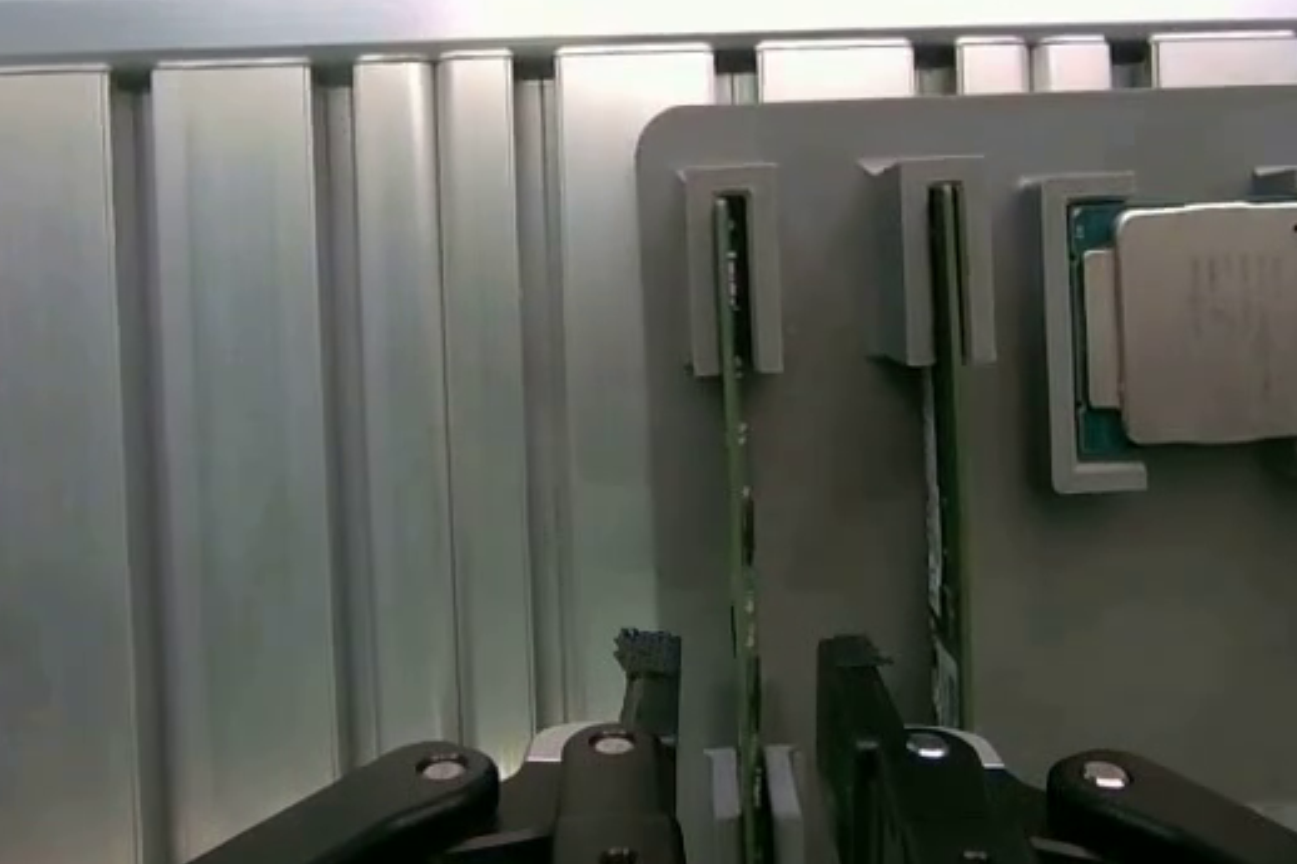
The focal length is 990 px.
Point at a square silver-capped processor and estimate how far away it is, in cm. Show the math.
Pixel: (1225, 324)
Edge pixels: (1218, 203), (1227, 441)
Apparent size = √((1227 - 1218)² + (441 - 203)²) = 238 px
Physical size ≈ 4.3 cm
Depth = focal length × physical size / apparent size = 990 × 4.3 / 238 = 17.9 cm
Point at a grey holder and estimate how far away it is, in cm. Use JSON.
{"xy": [1155, 687], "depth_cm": 19.0}
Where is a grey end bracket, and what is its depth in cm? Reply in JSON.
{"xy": [764, 276], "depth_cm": 16.6}
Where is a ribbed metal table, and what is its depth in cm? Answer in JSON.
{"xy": [229, 437], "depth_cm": 19.3}
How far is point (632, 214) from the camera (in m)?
0.19
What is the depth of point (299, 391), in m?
0.19
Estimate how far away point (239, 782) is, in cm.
19.3
